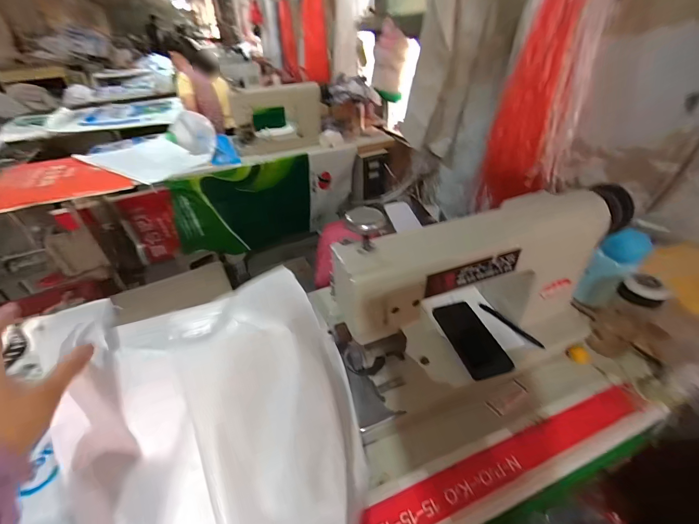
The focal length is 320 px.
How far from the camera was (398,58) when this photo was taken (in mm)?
2105

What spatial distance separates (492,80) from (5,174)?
2.15m

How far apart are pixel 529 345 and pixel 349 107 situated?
174.7 cm

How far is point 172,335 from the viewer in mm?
645

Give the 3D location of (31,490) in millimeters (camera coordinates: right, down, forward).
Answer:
(-419, 301, 427)

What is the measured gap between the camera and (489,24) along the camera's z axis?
1.19 metres

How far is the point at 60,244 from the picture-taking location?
1.52m

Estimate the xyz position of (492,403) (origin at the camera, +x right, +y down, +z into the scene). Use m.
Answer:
(0.251, 0.247, 0.567)

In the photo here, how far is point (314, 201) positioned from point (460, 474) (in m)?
1.63

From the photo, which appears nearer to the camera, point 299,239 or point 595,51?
point 595,51

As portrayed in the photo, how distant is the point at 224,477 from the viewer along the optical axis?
285mm

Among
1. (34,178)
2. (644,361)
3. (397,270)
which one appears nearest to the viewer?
(397,270)

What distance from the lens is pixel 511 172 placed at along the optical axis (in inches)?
43.52

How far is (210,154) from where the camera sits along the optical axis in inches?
66.09

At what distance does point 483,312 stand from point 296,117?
64.20 inches

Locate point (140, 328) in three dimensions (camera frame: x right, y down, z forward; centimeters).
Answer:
(-43.8, 14.0, 67.9)

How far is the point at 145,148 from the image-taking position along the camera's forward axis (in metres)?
1.83

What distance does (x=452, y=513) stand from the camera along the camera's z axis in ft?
1.48

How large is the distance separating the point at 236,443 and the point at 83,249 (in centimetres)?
175.1

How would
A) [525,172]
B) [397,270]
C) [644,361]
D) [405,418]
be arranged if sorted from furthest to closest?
[525,172], [644,361], [405,418], [397,270]

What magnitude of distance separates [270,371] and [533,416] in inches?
18.85

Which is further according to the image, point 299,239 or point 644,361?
point 299,239

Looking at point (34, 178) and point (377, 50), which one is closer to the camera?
point (34, 178)
